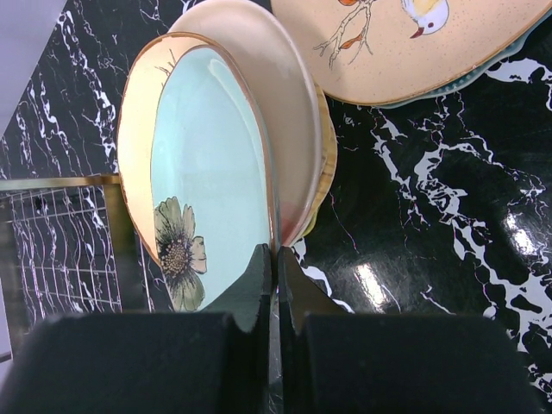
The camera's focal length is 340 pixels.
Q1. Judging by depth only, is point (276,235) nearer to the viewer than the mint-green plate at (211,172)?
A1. Yes

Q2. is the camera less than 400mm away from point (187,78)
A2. Yes

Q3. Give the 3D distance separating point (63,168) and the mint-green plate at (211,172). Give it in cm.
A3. 49.6cm

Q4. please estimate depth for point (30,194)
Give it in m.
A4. 0.652m

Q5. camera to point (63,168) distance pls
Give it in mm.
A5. 572mm

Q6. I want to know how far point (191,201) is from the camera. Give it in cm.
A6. 22.8cm

